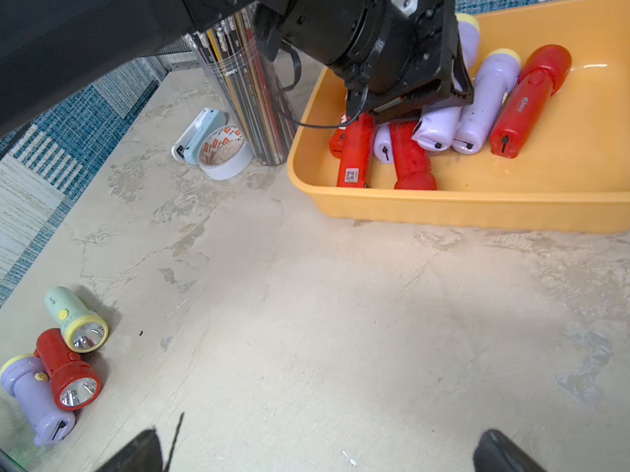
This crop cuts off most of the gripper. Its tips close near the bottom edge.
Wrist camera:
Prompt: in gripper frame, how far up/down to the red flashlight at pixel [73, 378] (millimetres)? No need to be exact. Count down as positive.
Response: 183

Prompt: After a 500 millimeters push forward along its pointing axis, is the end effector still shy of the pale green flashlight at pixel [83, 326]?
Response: no

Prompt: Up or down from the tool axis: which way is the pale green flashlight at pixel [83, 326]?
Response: down

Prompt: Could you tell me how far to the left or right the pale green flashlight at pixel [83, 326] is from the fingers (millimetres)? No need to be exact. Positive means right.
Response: -304

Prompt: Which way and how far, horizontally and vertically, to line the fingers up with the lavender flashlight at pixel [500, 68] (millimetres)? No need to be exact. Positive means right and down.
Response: [203, -114]

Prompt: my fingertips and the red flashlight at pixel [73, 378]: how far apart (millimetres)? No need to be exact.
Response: 402

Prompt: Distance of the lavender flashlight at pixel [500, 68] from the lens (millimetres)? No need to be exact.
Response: 371

